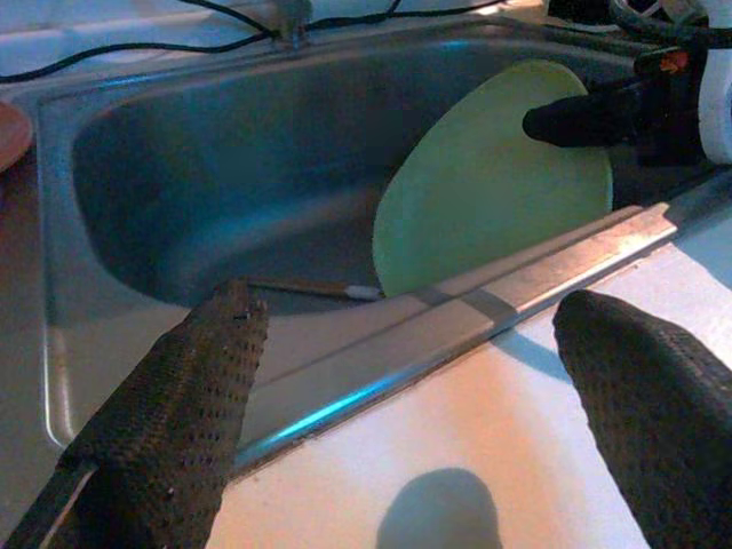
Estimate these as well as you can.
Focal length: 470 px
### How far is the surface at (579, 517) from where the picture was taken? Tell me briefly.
Its depth is about 11.8 centimeters.

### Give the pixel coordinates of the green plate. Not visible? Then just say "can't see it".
(492, 196)

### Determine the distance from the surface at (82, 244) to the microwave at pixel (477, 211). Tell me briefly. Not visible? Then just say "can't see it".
can't see it

